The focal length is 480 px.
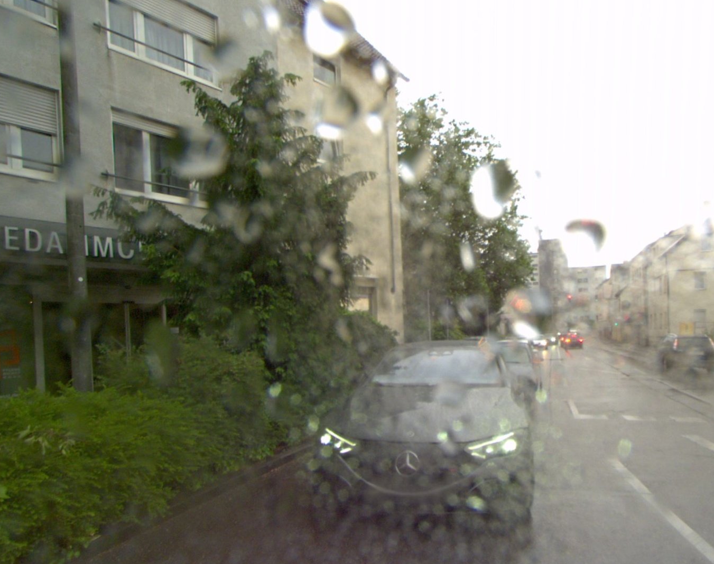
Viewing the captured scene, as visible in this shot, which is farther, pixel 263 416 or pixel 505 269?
pixel 505 269

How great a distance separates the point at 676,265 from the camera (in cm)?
3481

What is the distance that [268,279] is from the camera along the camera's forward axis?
6694 mm

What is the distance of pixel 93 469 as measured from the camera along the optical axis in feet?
12.4

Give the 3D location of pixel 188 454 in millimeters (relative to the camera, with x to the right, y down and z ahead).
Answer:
(-1537, 1623, 4532)

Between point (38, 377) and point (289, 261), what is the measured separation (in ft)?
22.7

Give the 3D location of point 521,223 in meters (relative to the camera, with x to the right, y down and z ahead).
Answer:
(11.85, -4.05, 33.63)

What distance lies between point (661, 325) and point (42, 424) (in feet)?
146

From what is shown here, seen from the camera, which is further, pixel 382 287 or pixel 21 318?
pixel 382 287

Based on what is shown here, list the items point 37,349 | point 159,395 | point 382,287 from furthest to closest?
point 382,287
point 37,349
point 159,395

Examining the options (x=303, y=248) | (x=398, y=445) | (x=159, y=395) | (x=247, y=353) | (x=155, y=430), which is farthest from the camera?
(x=303, y=248)

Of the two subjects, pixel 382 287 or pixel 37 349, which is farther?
pixel 382 287

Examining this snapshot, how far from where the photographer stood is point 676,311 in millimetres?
34535

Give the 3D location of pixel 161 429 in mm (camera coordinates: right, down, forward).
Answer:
(-1800, 1399, 4621)

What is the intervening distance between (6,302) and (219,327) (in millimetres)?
6799

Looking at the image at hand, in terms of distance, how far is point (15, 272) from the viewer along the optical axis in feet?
28.0

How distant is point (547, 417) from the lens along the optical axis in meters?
8.98

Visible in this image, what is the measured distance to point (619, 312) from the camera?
62472 mm

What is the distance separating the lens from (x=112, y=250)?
9.07 m

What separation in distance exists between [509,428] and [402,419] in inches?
37.0

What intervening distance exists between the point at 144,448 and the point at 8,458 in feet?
3.45

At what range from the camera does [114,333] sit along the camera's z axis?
17299 millimetres

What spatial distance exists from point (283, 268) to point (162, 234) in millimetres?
1718
